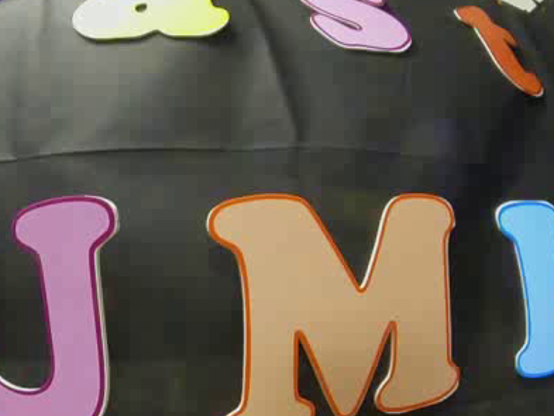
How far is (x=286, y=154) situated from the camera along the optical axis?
1.838 feet

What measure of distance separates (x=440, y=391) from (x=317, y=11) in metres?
0.66

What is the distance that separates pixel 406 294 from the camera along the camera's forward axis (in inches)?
21.70

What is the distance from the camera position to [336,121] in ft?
1.96

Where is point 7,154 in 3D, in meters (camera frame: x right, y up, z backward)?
(-0.343, 0.094, -0.516)

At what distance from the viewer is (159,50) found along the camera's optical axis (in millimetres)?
627

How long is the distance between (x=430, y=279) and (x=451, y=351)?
0.12m

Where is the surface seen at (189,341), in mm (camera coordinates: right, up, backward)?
(-90, -162, -458)

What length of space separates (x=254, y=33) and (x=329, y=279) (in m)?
0.43

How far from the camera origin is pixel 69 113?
558 millimetres

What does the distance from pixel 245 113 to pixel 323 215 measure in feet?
0.58

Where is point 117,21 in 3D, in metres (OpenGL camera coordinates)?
(-0.216, 0.350, -0.648)

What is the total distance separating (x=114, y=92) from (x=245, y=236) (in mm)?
298

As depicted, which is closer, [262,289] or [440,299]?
[262,289]

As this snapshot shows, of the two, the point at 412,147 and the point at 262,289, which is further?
the point at 412,147

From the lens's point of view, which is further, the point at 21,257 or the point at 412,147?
the point at 412,147

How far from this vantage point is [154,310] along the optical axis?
1.509 feet

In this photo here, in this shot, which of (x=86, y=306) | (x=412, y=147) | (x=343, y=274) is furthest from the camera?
(x=412, y=147)

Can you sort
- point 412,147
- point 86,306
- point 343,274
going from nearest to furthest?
point 86,306 → point 343,274 → point 412,147

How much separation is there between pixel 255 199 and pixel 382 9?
1.704 feet

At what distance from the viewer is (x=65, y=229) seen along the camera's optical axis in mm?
412

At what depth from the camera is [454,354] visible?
0.57 metres

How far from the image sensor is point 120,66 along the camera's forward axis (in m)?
0.60
